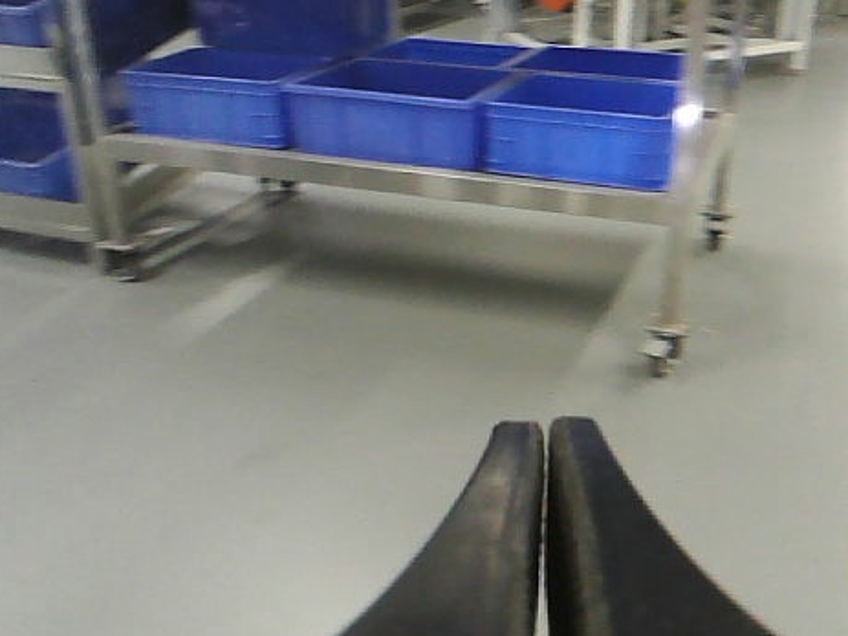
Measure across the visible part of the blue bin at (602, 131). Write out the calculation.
Actual span ≈ 40.7 cm
Endpoints: (488, 121), (672, 138)
Apparent span = √((672 − 488)² + (138 − 121)²) = 185 px
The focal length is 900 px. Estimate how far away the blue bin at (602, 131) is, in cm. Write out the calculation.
Depth = focal length × actual span ÷ apparent span = 900 × 40.7 ÷ 185 = 198.0 cm
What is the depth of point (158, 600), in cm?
136.3
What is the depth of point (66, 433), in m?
1.754
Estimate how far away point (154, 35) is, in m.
2.429
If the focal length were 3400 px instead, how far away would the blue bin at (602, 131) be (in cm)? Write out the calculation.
Depth = focal length × actual span ÷ apparent span = 3400 × 40.7 ÷ 185 = 748.0 cm
